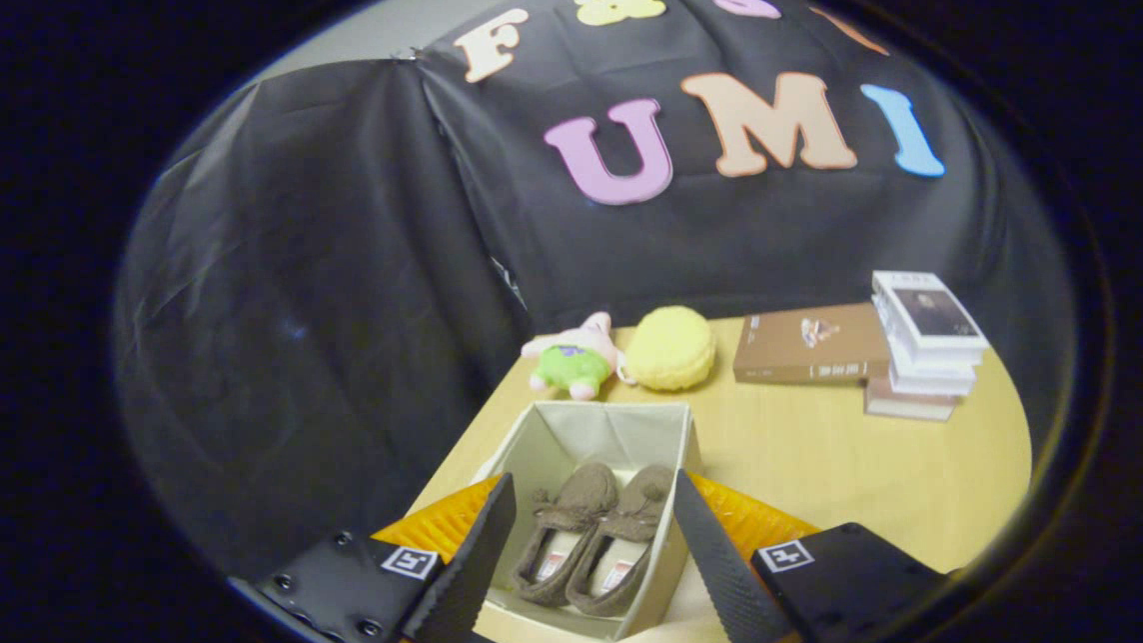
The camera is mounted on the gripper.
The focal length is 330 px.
The yellow round plush is roughly 5.9in across.
Along the camera's viewing axis, the storage box at (567, 433) is 16.1in out.
